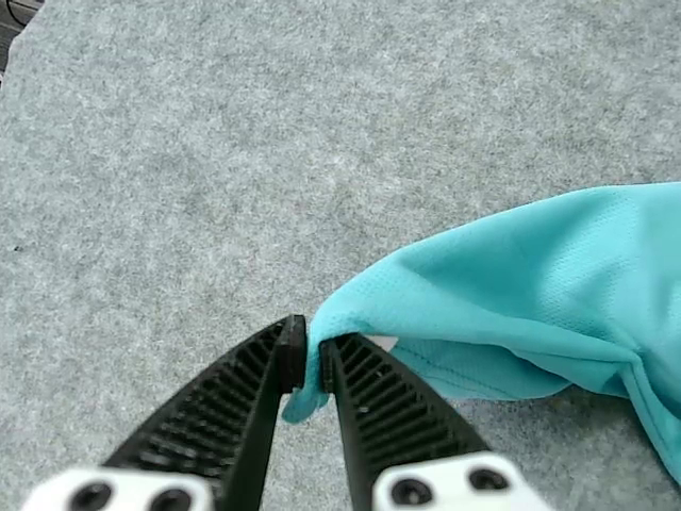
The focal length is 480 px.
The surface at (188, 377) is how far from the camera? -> 23.0 cm
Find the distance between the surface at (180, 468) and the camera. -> 8.0 cm
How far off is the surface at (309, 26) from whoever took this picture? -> 24.8 cm
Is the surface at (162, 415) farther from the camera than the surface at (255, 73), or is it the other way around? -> The surface at (255, 73)
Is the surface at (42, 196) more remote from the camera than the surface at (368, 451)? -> Yes
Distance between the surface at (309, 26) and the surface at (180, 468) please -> 22.7 cm
